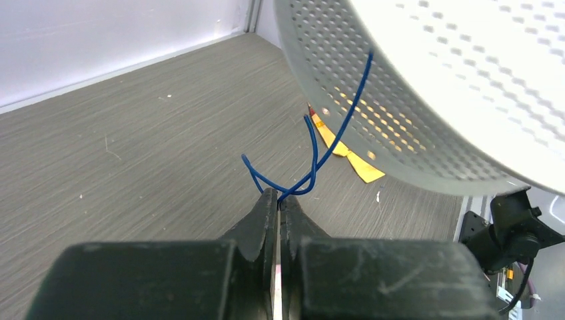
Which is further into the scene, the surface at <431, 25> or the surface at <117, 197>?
surface at <117, 197>
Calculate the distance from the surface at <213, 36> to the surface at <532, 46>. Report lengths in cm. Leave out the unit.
82.6
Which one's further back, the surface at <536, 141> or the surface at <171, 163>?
surface at <171, 163>
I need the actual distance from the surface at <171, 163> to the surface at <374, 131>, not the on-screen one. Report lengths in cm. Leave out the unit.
41.2
